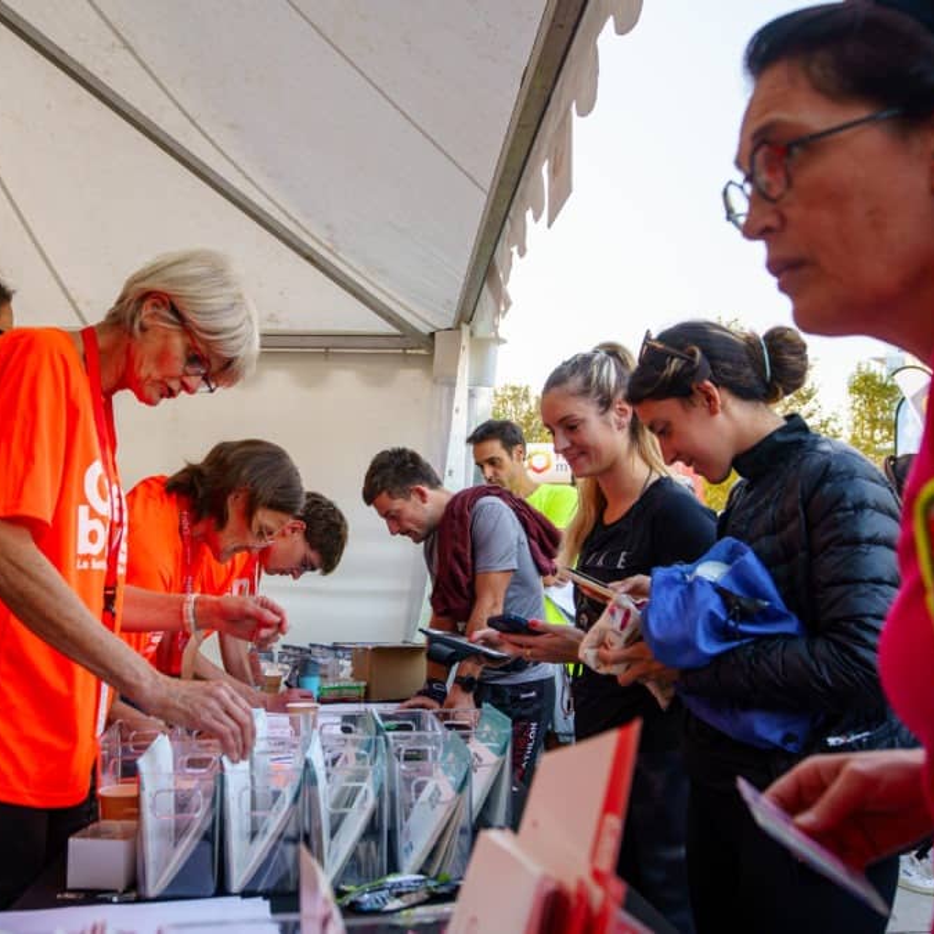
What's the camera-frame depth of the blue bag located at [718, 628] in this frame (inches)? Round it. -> 71 in.
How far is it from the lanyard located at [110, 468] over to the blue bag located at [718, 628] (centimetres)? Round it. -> 93 cm.
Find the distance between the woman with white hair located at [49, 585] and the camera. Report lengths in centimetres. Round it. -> 159 cm.
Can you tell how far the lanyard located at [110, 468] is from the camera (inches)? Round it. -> 72 in.
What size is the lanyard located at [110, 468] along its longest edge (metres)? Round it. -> 0.45 m.
